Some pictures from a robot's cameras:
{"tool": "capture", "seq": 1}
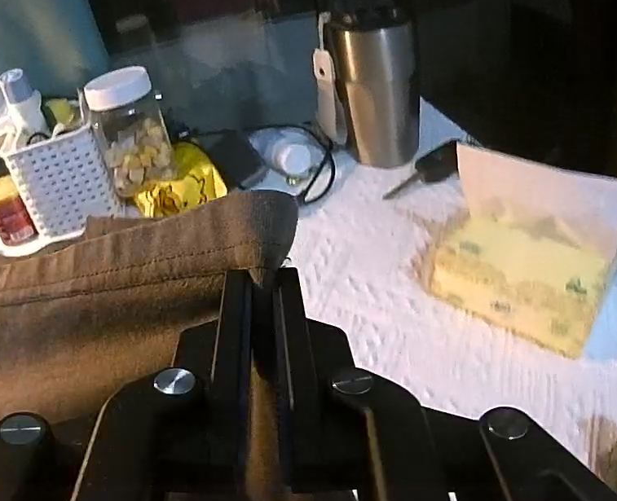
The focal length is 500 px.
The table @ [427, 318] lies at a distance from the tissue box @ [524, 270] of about 3.2 inches.
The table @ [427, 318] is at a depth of 13.9 inches.
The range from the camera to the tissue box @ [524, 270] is 12.0 inches.
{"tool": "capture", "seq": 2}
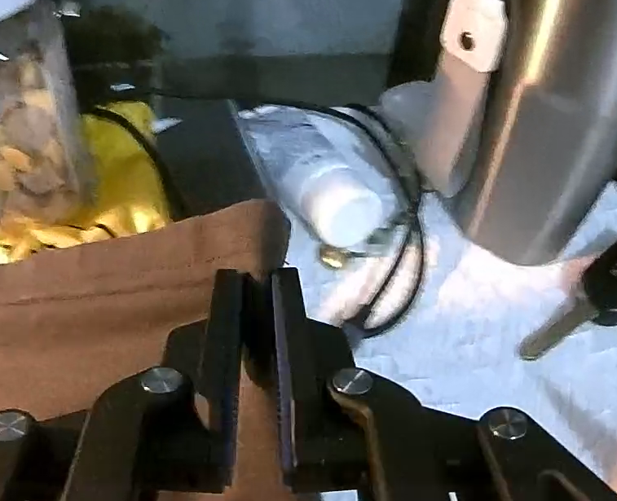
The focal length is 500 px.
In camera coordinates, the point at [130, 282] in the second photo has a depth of 6.2 inches.
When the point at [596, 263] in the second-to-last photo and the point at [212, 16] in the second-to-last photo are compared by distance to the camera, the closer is the point at [596, 263] in the second-to-last photo.
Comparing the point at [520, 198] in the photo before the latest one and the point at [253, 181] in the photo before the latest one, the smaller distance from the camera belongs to the point at [520, 198] in the photo before the latest one.
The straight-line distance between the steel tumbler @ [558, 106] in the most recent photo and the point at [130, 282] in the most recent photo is 6.7 inches.
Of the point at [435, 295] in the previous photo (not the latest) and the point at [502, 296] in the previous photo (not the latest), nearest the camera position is the point at [502, 296] in the previous photo (not the latest).
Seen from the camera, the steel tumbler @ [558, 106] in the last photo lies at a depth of 6.9 inches.
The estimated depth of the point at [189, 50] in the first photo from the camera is 23.0 inches.
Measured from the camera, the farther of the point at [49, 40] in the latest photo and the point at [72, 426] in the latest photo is the point at [49, 40] in the latest photo.
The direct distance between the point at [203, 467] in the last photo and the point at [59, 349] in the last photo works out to 4.2 inches.
